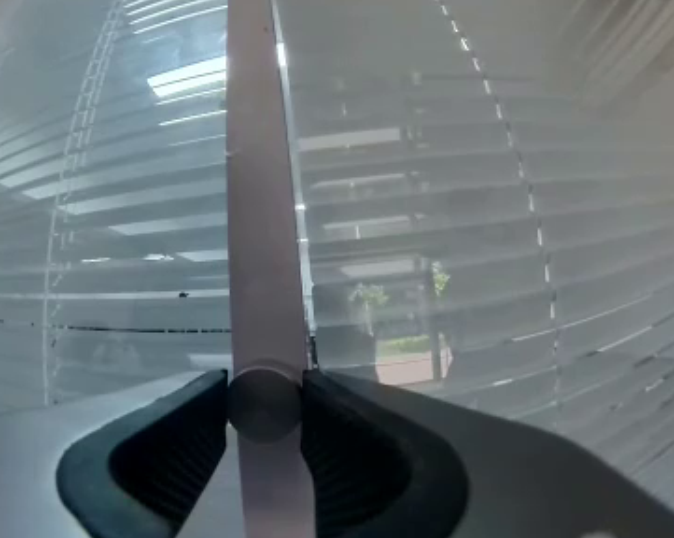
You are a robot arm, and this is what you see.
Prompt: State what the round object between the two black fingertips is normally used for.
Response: It looks like a knob, which is normally gripped to pull something open or push it closed.

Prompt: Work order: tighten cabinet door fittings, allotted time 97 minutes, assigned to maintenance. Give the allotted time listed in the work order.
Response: 97 minutes

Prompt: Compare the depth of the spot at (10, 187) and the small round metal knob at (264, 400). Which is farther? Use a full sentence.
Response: Comparing the spot at (10, 187) with the small round metal knob at (264, 400), the object at greater depth is the spot at (10, 187).

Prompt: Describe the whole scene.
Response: Two black gripper fingers are closed around a dark, round knob on a pinkish vertical strip. Shiny, glass-like surfaces on both sides show horizontal slatted blinds, with a bit of greenery visible on the right.

